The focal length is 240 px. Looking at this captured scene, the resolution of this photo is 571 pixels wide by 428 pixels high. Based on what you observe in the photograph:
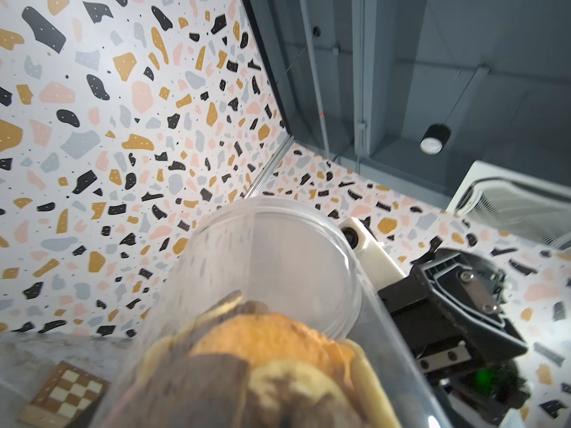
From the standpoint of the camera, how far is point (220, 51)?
658 millimetres

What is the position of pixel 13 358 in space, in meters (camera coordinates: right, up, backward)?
(-0.534, -0.265, -0.425)

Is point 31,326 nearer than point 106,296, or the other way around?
point 31,326

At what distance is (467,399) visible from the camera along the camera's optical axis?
0.254m

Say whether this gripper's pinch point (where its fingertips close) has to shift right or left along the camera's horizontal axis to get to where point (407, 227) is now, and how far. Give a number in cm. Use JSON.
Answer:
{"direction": "right", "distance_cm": 39.9}

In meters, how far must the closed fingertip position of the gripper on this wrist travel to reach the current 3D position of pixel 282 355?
0.041

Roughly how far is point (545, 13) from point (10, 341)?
3.181m

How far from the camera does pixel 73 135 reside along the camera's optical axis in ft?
1.551

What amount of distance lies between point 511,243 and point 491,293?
0.745 m

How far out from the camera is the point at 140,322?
78.2 centimetres

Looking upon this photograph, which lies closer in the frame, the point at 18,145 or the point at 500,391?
the point at 500,391

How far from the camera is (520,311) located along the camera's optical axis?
64.0 centimetres

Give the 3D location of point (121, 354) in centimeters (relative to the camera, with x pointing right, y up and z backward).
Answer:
(-48.6, -38.8, -66.2)

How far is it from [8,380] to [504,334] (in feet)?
2.307

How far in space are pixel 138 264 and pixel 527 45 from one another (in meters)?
3.005

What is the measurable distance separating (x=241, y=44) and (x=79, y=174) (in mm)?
534

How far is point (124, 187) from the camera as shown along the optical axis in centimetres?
58.7

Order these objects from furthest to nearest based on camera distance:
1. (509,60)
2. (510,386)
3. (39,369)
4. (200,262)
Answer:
(509,60), (39,369), (510,386), (200,262)

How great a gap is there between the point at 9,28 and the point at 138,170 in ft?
0.977

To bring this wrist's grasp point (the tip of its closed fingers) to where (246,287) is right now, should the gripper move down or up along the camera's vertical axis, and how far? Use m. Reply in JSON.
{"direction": "up", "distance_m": 0.031}

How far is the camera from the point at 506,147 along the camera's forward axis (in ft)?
8.496

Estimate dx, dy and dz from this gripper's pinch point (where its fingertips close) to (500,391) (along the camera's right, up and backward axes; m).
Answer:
(0.213, -0.107, -0.146)

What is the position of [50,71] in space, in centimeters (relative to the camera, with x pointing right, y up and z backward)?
(-42.7, 24.2, -41.8)

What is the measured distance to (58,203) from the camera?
49.3cm

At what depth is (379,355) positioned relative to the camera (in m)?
0.068

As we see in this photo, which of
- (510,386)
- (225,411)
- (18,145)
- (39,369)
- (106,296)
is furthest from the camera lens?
(106,296)

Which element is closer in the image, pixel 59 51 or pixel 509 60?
pixel 59 51
